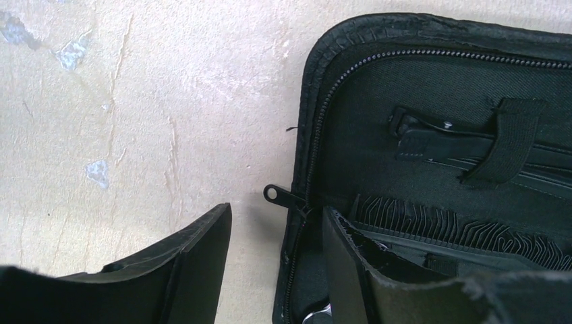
point (548, 49) depth - 121 millimeters
point (350, 190) depth - 147 millimeters
point (183, 39) depth - 152 millimeters
